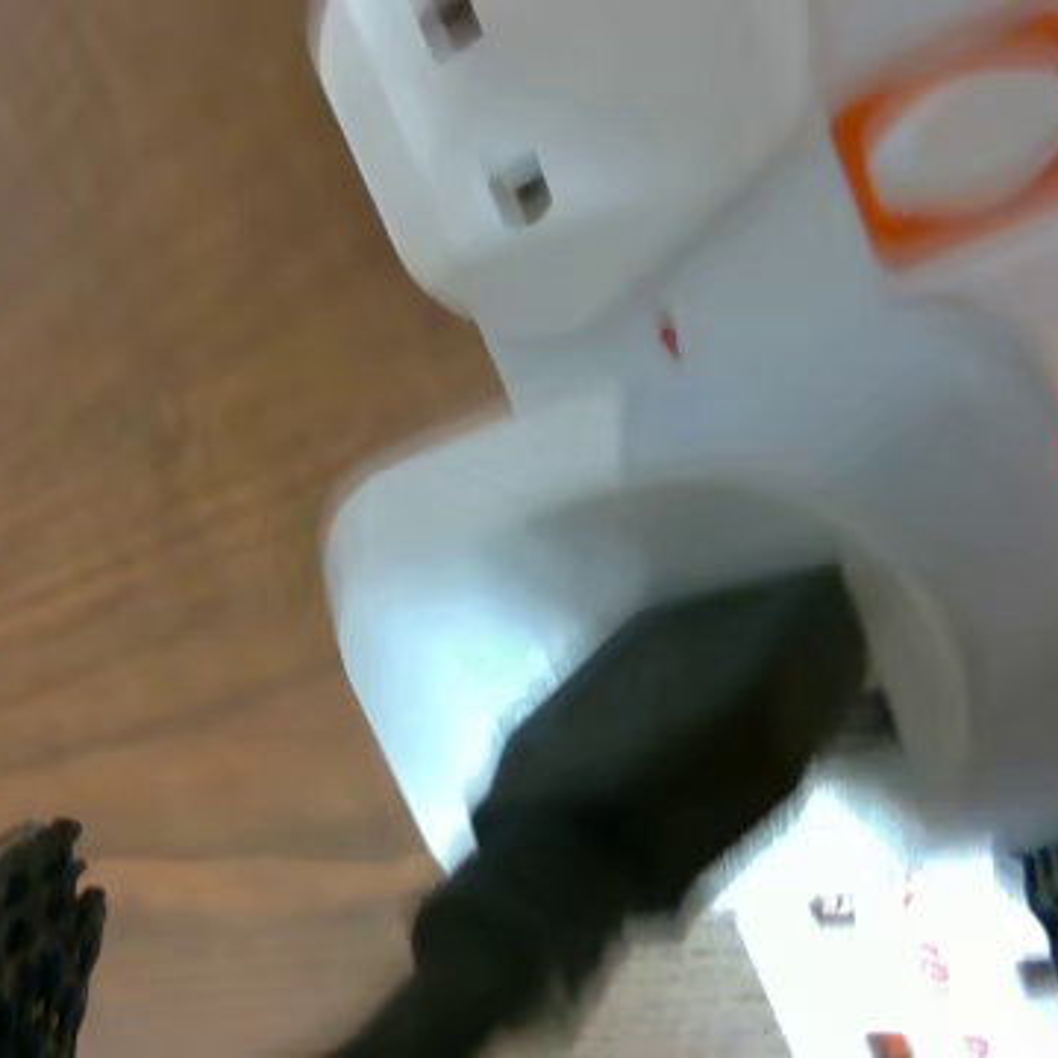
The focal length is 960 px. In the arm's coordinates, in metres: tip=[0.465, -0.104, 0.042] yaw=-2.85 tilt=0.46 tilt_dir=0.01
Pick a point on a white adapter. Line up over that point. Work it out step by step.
White adapter: pixel (562, 121)
Spot straight below the gripper: (675, 664)
Gap right in the image ≈ -0.006 m
Gap up in the image ≈ 0.071 m
Image right, in the arm's axes = (cos(yaw), sin(yaw)) = (cos(-2.85), sin(-2.85)) = (-0.958, -0.287)
Image up, in the arm's axes = (-sin(yaw), cos(yaw)) = (0.287, -0.958)
Move = gap right × image right + gap up × image up = -0.006 × (-0.958, -0.287) + 0.071 × (0.287, -0.958) = (0.026, -0.066) m
New position = tip + move = (0.465, -0.104) + (0.026, -0.066) = (0.491, -0.170) m
Length of the move = √(0.026² + (-0.066)²) = 0.071 m
Lined up already (within 0.02 m)? 0.071 ≥ 0.02, so no
